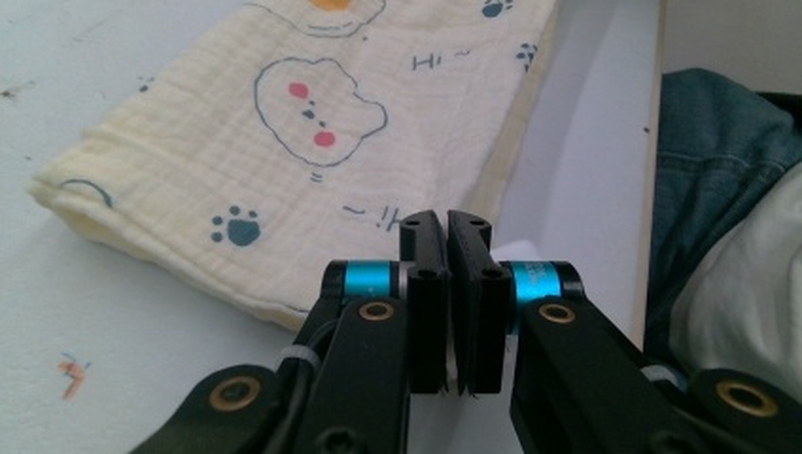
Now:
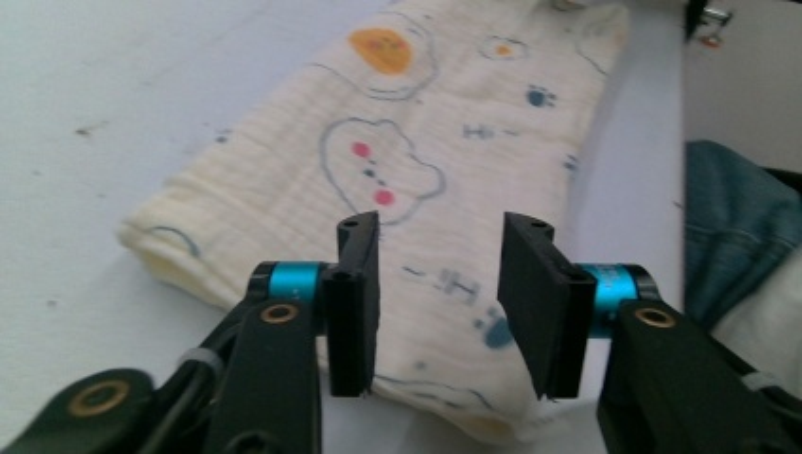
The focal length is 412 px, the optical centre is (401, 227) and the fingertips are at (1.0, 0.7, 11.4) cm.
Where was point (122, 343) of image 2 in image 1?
[50, 304]
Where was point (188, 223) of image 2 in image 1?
[102, 175]
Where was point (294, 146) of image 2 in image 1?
[222, 90]
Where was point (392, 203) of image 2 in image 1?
[333, 144]
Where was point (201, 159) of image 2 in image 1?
[120, 110]
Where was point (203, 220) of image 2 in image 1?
[119, 170]
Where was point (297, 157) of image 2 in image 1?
[227, 101]
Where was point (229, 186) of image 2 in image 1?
[151, 135]
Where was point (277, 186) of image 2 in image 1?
[203, 132]
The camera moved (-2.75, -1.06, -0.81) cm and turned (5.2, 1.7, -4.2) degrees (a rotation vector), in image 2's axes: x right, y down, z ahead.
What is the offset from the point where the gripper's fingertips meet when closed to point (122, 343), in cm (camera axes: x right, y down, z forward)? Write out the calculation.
In image 1: (50, 304)
Lens distortion: small
Without the rotation = (50, 304) rotated by (-5.2, -1.7, 4.2) degrees = (15, 318)
Shift in x = 15 - 122 = -107 px
Pixels from centre = 15 - 401 = -386 px
Depth = (focal length * move right - pixels from centre * move ahead) / shift = (412 * (-2.75) - (-386) * (-0.81)) / (-107) = (-1133 - 312.66) / (-107) = -1445.66 / (-107) = 13.5 cm
Right of the camera: about -9.3 cm
Down from the camera: about 3.9 cm
Offset = (right, down, depth) - fingertips = (-9.3, 3.9, 13.5) - (1.0, 0.7, 11.4) = (-10.3, 3.2, 2.1) cm
Is that point where the fingertips would close? no
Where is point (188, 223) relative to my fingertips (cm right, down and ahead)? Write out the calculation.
In image 1: (102, 175)
Lens distortion: small
Without the rotation = (102, 175) rotated by (-5.2, -1.7, 4.2) degrees = (89, 189)
Shift in x = 89 - 188 = -99 px
Pixels from centre = 89 - 401 = -312 px
Depth = (focal length * move right - pixels from centre * move ahead) / shift = (412 * (-2.75) - (-312) * (-0.81)) / (-99) = (-1133 - 252.72) / (-99) = -1385.72 / (-99) = 14.0 cm
Right of the camera = (x - centre x) * depth / focal length = (188 - 401) * 14.0 / 412 = -7.2 cm
Down from the camera = (y - centre y) * depth / focal length = (223 - 227) * 14.0 / 412 = -0.1 cm
Offset = (right, down, depth) - fingertips = (-7.2, -0.1, 14.0) - (1.0, 0.7, 11.4) = (-8.2, -0.8, 2.6) cm
Is that point where the fingertips would close? no
